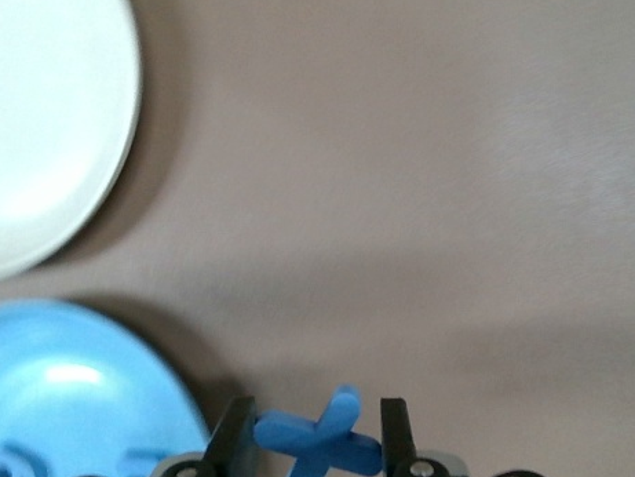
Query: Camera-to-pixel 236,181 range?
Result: 0.271 meters
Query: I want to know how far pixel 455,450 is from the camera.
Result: 0.243 meters
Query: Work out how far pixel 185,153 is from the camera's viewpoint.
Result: 0.278 meters
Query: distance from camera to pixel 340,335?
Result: 0.257 meters
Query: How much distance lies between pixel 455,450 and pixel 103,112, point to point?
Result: 0.245 meters
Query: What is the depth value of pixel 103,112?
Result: 0.287 meters
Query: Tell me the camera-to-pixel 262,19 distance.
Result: 0.265 meters
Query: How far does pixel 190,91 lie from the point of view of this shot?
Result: 0.277 meters
